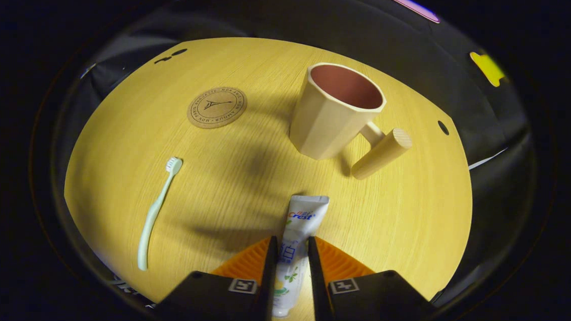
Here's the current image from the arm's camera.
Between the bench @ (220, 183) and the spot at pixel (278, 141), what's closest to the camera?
Closer: the bench @ (220, 183)
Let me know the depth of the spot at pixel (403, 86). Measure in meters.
It's 0.328 meters away.
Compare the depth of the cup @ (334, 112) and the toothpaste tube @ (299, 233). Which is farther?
The more distant is the toothpaste tube.
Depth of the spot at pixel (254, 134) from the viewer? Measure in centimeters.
About 19.0 centimeters from the camera.
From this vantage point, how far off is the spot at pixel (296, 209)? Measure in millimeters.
About 141 millimeters.
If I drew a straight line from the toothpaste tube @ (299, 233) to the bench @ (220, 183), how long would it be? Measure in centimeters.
approx 9.7 centimeters
